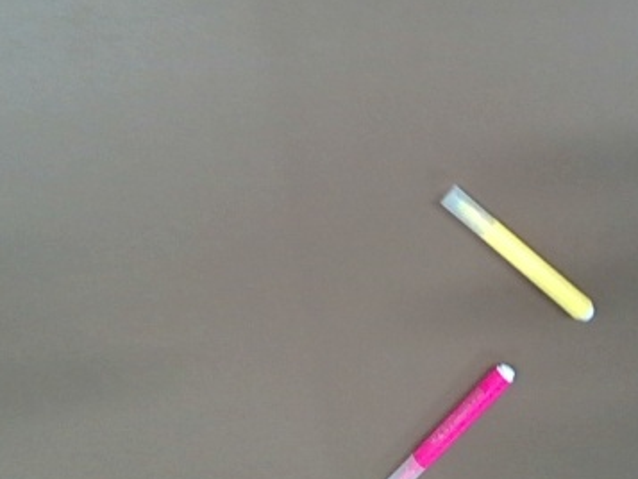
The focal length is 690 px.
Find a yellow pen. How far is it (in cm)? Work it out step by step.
Position in the image: (470, 213)
Edge pixels: (447, 193), (592, 317)
Apparent size = √((592 − 447)² + (317 − 193)²) = 191 px
Physical size ≈ 13.5 cm
Depth = focal length × physical size / apparent size = 690 × 13.5 / 191 = 48.8 cm
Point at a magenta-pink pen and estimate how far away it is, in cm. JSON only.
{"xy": [490, 386], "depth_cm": 49.6}
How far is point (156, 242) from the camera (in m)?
0.458
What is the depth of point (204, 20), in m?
0.416
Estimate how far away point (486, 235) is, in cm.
45.7
